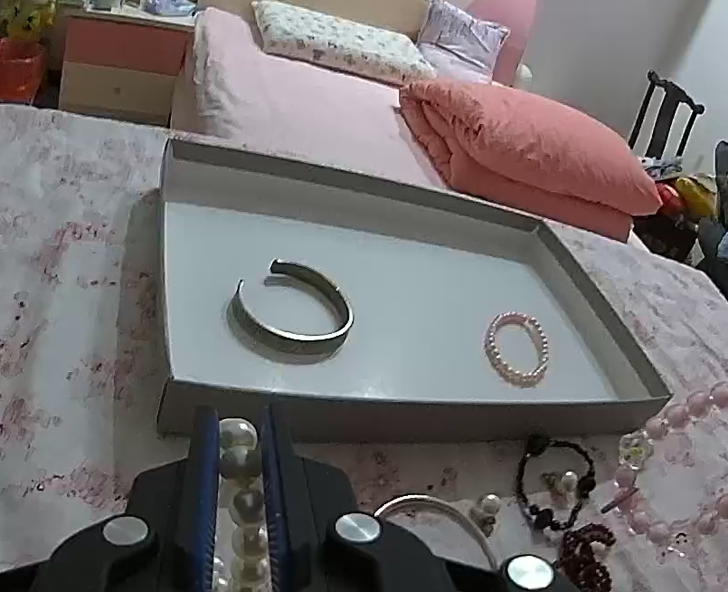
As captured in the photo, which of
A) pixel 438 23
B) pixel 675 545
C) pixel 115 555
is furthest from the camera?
pixel 438 23

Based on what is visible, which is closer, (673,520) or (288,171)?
(673,520)

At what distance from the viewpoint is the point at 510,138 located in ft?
4.33

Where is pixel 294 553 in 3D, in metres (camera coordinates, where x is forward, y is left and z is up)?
(0.077, 0.009, -0.039)

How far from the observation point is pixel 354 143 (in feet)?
4.55

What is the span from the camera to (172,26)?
169.5cm

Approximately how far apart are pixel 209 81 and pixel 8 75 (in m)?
0.78

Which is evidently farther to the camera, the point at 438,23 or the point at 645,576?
the point at 438,23

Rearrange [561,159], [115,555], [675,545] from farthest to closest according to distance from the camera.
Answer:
1. [561,159]
2. [675,545]
3. [115,555]

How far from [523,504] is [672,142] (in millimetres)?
3039

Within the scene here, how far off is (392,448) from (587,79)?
9.977 feet

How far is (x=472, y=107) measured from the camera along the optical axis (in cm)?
136.7

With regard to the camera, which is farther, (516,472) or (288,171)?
(288,171)

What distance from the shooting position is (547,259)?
0.47m

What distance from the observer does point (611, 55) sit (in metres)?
2.69

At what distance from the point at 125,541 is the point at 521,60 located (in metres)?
2.77

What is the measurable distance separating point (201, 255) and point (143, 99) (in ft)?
5.95

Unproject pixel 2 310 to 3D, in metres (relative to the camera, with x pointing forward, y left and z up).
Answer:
(0.224, 0.169, -0.008)

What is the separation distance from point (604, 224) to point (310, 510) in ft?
5.36

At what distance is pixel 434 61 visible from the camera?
2137mm

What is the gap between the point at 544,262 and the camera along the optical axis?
47.1 centimetres

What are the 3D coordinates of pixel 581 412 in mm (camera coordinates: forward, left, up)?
(296, -126, -65)

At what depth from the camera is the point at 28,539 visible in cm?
15.5
